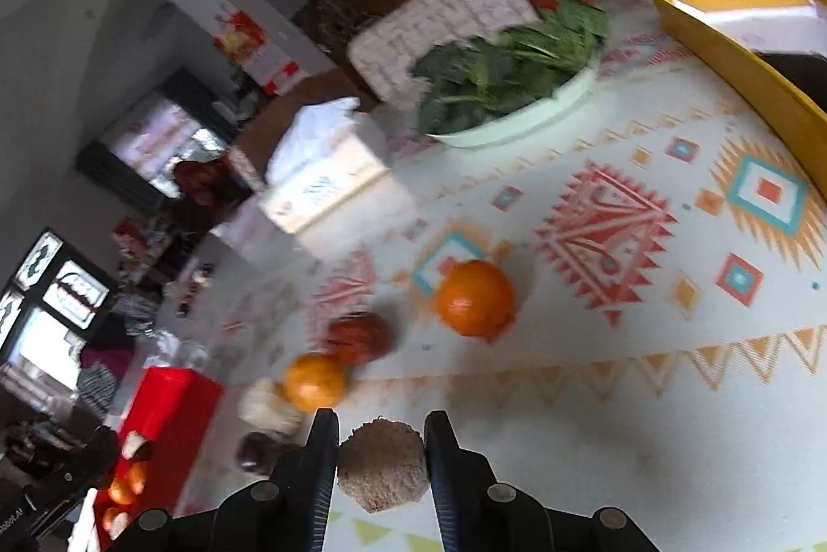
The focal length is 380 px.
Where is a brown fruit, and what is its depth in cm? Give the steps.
Pixel: (357, 338)
Edge pixels: (327, 349), (389, 327)
Span in the image = sqrt((389 - 327)^2 + (349 - 327)^2) = 66 px
True span ≈ 3.5 cm
Depth = focal length * true span / span in the image = 380 * 3.5 / 66 = 20.2 cm
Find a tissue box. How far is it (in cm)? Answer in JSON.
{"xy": [320, 186], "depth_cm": 36.5}
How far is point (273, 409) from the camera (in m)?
0.209
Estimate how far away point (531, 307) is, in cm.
15.6
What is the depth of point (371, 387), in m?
0.196
